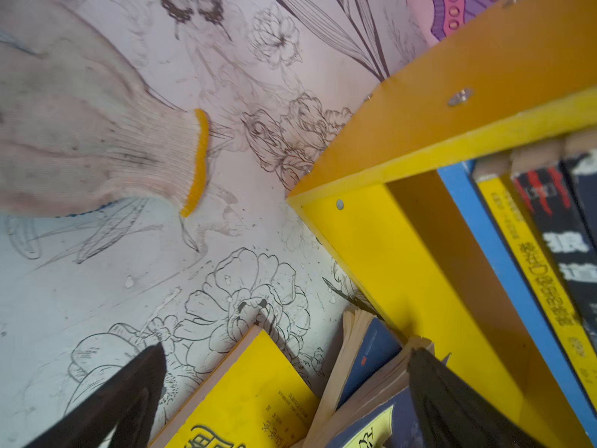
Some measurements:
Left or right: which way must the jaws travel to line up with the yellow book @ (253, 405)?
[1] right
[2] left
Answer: [2] left
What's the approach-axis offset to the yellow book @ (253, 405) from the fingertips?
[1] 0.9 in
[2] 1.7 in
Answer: [2] 1.7 in
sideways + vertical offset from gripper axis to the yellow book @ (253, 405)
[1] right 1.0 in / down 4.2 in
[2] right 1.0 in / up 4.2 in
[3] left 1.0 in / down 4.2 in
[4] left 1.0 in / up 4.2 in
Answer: [3] left 1.0 in / down 4.2 in
